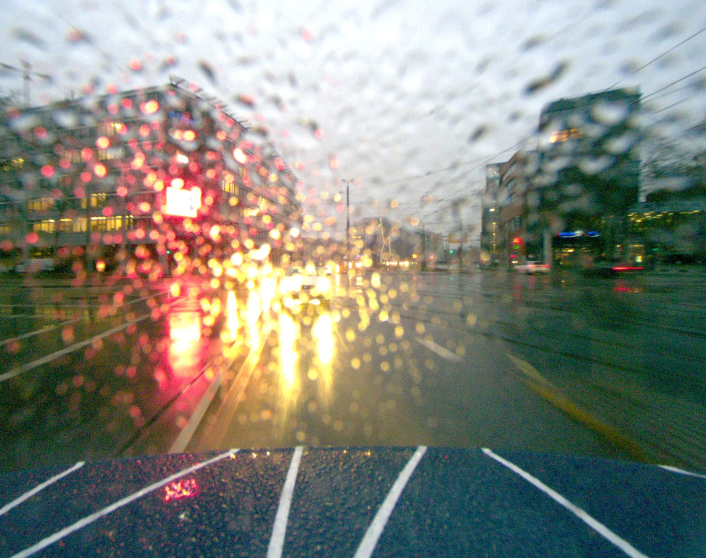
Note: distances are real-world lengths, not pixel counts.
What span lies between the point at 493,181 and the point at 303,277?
16.7 meters

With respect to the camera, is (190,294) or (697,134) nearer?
(190,294)

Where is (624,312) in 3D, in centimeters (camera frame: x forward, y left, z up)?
(1228, -788, -95)

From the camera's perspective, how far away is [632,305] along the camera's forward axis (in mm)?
13969

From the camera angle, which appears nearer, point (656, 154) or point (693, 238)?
point (656, 154)

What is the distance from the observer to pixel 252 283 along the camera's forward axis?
80.6ft

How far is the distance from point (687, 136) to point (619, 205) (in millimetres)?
12118

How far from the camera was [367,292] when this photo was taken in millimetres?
18334

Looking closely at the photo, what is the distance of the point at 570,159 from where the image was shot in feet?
176

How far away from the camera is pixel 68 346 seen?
6870 millimetres

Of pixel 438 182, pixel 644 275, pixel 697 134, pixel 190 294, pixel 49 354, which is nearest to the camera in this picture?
pixel 49 354

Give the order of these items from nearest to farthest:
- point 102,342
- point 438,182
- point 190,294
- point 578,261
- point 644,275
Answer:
point 102,342
point 190,294
point 438,182
point 644,275
point 578,261

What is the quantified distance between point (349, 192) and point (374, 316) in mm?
49148

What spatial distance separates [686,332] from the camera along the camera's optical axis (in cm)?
917

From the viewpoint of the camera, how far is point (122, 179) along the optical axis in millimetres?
44053

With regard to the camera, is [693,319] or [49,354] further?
[693,319]

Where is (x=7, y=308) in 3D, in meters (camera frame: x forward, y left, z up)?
(11.64, 12.69, -1.12)

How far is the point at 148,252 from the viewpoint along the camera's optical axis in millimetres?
46994

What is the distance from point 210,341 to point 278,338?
1.44 m

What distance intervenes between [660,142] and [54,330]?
186 feet

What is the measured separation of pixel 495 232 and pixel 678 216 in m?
23.6

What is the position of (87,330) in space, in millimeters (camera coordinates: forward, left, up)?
(8391, 6748, -1320)

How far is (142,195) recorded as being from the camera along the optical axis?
43.5 m
